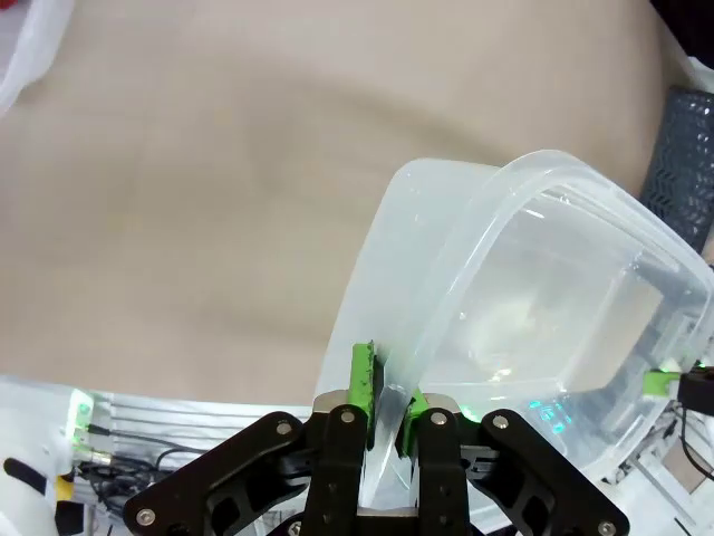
Question: At what distance from the camera does the point at (457, 292) appear? Tell me briefly.
Answer: About 127 mm.

Question: Of the two, the point at (356, 481) and the point at (308, 267), which is closest to the camera? Answer in a sentence.
Answer: The point at (356, 481) is in front.

Question: Give me the depth of the point at (597, 332). Tell me briefly.
Answer: Estimated at 321 mm.

Question: Which is the far one, the point at (57, 199) or the point at (293, 400)? Tell me briefly.
Answer: Probably the point at (293, 400).

Question: Depth to the point at (13, 233), please. Tell me briefly.
Answer: Approximately 236 mm.

Question: I want to know how far the point at (597, 332) is from the point at (356, 481). Tell me briefly.
Answer: Approximately 320 mm.

